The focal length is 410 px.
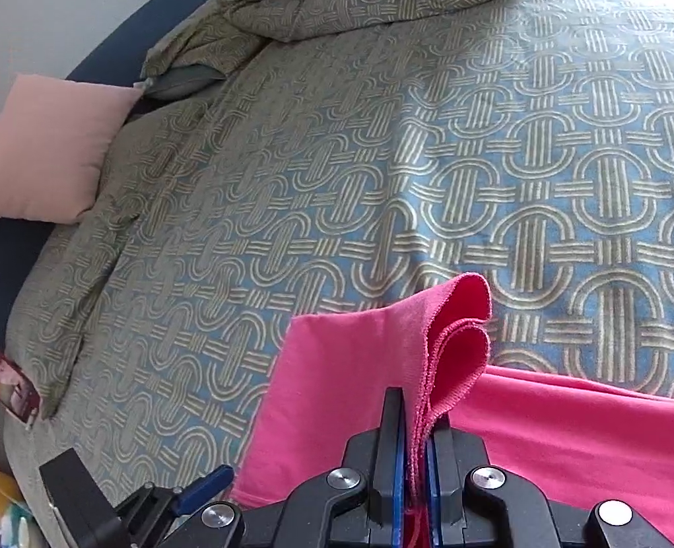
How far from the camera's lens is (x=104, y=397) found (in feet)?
1.510

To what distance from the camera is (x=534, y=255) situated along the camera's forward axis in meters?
0.255

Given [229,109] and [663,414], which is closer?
[663,414]

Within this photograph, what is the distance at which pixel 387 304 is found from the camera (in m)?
0.300

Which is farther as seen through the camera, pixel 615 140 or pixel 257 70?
pixel 257 70

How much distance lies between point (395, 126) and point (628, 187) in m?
0.251

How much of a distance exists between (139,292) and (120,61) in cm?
79.0

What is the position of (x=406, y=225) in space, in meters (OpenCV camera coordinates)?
(0.056, -0.039, 0.323)

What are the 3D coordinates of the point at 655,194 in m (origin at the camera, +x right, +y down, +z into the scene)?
(0.223, -0.062, 0.221)

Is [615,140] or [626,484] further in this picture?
[615,140]

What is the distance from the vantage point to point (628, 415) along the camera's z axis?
16.4cm

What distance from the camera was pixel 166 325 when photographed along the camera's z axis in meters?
0.455

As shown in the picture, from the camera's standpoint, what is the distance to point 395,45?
1.751 ft

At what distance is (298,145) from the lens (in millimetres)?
502

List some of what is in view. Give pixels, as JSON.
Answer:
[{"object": "pink pillow", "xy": [51, 148]}]

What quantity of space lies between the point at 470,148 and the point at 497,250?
0.391 ft

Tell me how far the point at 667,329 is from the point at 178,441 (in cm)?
40.1

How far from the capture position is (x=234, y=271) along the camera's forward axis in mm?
428
